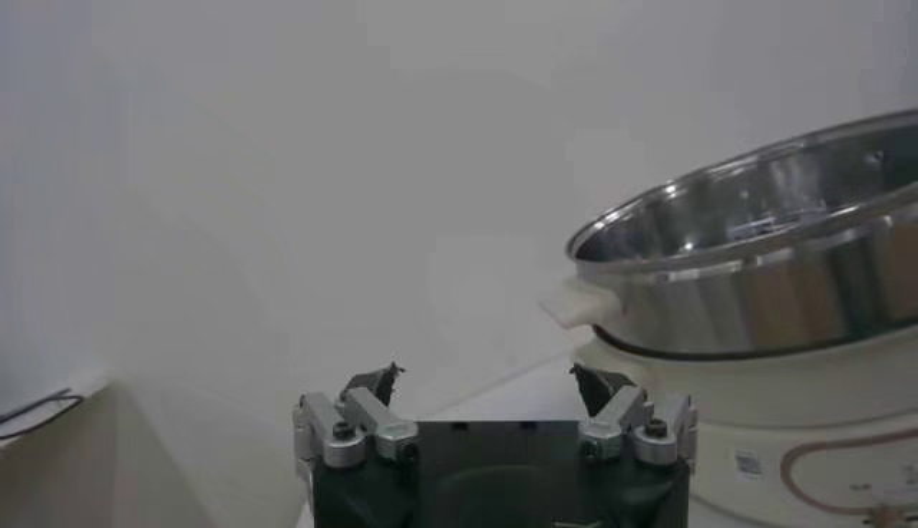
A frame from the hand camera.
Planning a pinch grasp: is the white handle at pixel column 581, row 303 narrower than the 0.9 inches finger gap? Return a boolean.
false
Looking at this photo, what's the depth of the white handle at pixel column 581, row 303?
It's roughly 357 millimeters from the lens.
